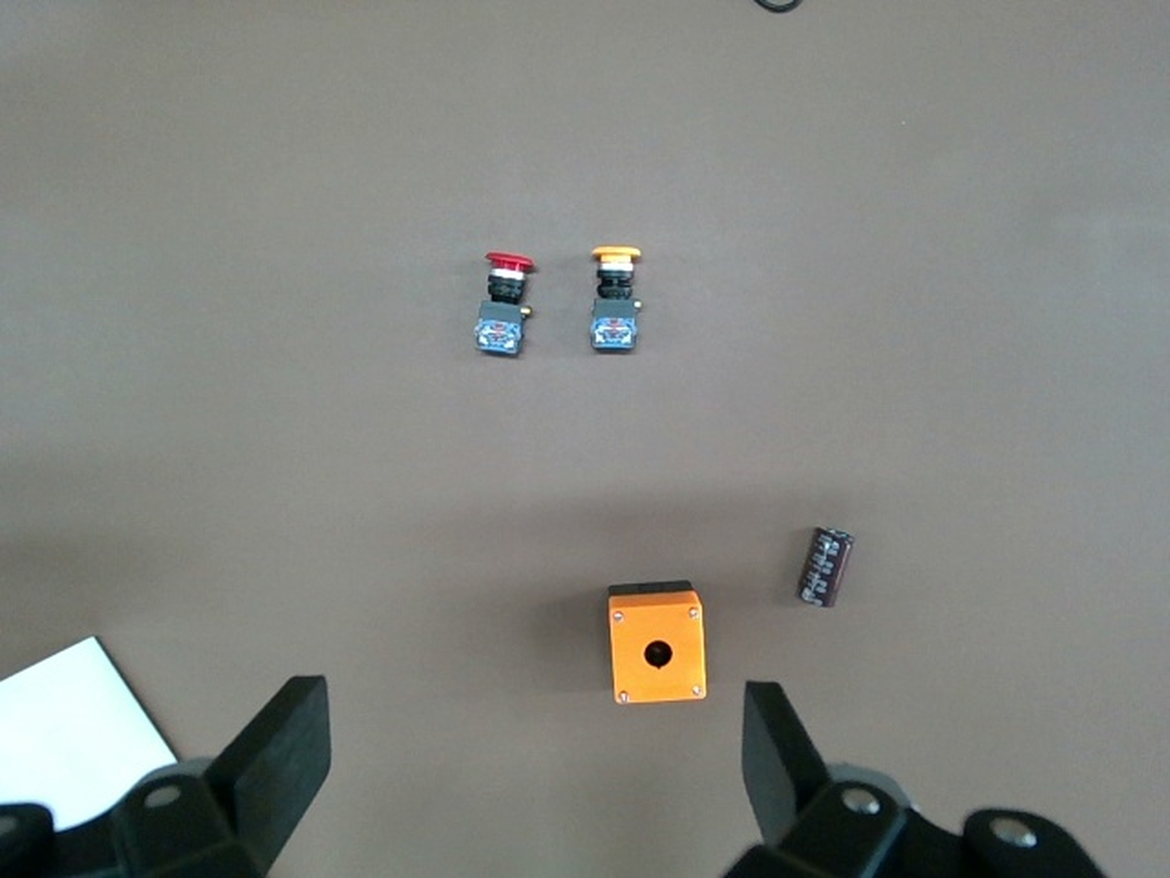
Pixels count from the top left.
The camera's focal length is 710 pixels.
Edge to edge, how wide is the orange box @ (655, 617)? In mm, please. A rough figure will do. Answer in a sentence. Width-wise, the orange box @ (655, 617) comes in at 73 millimetres.
